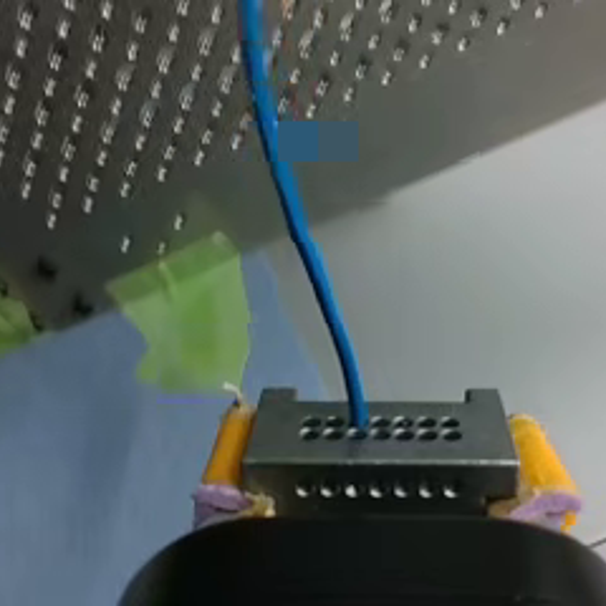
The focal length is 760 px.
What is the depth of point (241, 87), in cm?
34.2
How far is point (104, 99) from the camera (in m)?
0.331
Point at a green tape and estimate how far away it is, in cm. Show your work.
Pixel: (180, 296)
Edges: (144, 337), (247, 301)
Apparent size = √((247 - 144)² + (337 - 301)²) = 109 px
Actual size ≈ 5.9 cm
Depth = focal length · actual size / apparent size = 760 · 5.9 / 109 = 41.1 cm
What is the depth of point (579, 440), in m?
0.762
